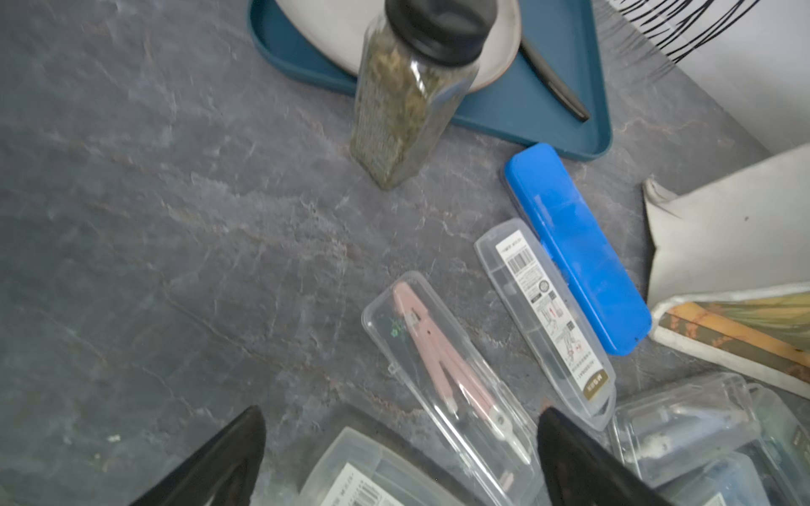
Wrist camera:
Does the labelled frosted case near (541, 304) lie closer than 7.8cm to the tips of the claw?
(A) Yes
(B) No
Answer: (B) No
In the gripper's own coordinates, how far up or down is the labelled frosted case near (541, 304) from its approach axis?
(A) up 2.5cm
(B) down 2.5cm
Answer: (B) down 2.5cm
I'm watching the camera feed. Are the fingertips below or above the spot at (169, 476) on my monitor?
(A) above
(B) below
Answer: (A) above
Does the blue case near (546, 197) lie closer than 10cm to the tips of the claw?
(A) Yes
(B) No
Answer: (B) No
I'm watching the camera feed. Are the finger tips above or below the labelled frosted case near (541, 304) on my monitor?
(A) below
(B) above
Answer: (A) below
